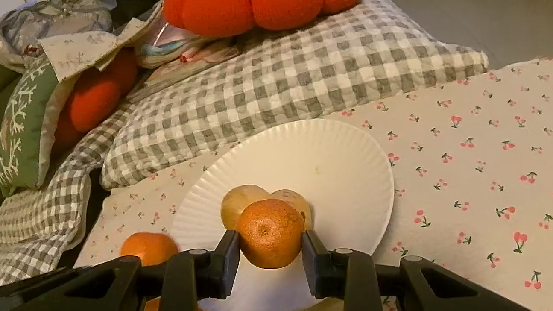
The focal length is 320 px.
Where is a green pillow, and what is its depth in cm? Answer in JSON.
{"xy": [36, 102], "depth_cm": 48.9}
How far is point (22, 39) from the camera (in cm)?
75.0
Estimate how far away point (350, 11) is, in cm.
45.5
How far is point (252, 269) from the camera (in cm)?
25.8
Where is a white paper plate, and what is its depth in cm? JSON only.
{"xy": [330, 162], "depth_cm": 29.3}
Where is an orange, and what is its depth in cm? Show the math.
Pixel: (268, 226)
Opposite edges: (270, 198), (270, 268)
Apparent span = 268 - 198 = 70 px
Actual span ≈ 3.3 cm
Distance = focal length × actual span / apparent span = 320 × 3.3 / 70 = 15.1 cm
